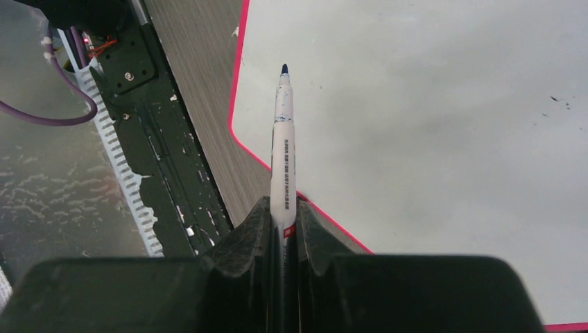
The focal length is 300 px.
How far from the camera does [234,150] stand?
385 millimetres

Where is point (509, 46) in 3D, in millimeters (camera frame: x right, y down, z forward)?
(111, -63, 150)

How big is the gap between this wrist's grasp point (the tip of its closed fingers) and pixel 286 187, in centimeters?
3.4

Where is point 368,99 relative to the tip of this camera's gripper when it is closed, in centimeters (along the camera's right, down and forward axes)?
(6.1, -7.0, 7.2)

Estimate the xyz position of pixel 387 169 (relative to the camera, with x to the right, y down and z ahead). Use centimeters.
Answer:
(8.1, 0.0, 25.0)

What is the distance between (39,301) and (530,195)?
23.8 centimetres

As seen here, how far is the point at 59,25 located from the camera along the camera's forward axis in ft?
1.04

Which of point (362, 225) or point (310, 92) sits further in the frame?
point (362, 225)

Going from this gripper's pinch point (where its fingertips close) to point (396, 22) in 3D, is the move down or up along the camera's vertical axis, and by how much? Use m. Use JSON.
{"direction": "up", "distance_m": 0.105}

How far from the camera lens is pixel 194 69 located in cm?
38.3

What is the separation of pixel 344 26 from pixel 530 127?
4.95 inches

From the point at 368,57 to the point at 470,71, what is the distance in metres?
0.06

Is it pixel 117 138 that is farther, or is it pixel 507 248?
pixel 117 138

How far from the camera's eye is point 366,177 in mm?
270

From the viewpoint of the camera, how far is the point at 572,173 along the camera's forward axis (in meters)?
0.17

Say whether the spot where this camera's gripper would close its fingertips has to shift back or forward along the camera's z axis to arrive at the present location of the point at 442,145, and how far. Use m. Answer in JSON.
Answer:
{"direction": "forward", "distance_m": 0.057}

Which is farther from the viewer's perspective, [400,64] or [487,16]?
[400,64]

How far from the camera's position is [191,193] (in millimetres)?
399

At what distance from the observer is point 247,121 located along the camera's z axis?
32.5 centimetres

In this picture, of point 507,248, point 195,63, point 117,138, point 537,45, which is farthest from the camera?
point 117,138

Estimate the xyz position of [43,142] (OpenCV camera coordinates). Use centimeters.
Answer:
(-35.5, -4.0, 42.7)

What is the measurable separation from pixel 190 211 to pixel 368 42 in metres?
0.31

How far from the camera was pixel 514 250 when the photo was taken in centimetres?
21.7

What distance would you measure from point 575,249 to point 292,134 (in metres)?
0.20

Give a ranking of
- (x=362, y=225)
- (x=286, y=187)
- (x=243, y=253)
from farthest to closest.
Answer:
(x=362, y=225) > (x=286, y=187) > (x=243, y=253)

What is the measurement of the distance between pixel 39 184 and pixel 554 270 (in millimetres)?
598

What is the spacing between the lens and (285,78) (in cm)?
14.3
